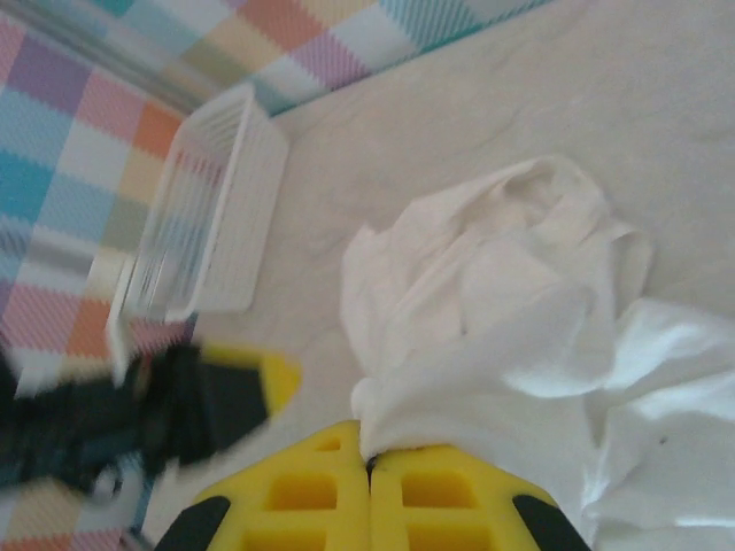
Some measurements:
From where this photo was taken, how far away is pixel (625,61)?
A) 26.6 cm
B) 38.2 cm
B)
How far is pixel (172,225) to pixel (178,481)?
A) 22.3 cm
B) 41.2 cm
B)
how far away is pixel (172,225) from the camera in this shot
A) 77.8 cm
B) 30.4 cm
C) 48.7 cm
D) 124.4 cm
A)
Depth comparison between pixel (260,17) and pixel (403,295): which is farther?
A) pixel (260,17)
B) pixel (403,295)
A)
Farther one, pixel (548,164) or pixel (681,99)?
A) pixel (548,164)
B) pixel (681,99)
A)
